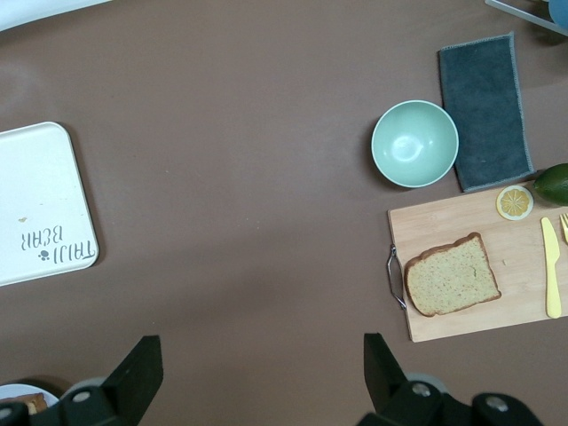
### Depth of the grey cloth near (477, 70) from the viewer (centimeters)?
About 56.1 centimeters

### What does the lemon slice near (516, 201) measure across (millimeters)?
About 59 millimeters

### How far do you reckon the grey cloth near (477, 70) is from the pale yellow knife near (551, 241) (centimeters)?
About 31.2 centimeters

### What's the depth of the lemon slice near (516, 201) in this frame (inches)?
About 22.3 inches

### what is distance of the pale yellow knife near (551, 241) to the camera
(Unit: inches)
About 22.5 inches

